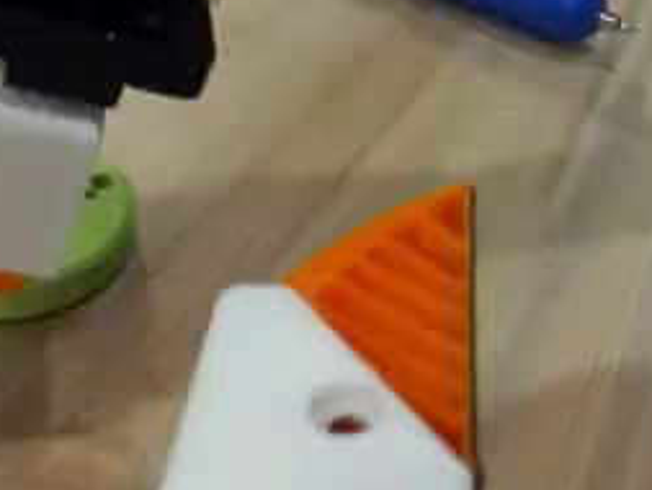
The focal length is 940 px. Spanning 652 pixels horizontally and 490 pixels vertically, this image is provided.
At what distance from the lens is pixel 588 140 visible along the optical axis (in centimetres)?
48.3

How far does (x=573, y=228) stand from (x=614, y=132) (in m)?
0.089

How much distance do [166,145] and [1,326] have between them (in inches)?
4.80

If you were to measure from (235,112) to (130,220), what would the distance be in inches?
4.28

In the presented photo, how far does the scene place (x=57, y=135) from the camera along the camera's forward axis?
252 mm

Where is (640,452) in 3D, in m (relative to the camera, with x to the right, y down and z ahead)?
(0.117, 0.077, 0.341)

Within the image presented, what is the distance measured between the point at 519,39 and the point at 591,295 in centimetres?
21.3

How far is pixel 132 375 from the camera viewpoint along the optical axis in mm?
353

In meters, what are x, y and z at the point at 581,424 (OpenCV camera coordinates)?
(0.096, 0.068, 0.349)

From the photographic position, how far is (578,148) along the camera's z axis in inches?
18.83

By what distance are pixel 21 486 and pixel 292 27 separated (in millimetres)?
309

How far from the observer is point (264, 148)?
17.95 inches

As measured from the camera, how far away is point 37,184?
0.261m

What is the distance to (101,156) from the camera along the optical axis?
1.450ft

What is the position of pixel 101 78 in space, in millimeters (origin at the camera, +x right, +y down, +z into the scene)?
(-54, -41, 239)

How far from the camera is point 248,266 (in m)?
0.397

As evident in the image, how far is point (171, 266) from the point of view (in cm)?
39.4

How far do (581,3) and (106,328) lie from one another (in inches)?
12.80
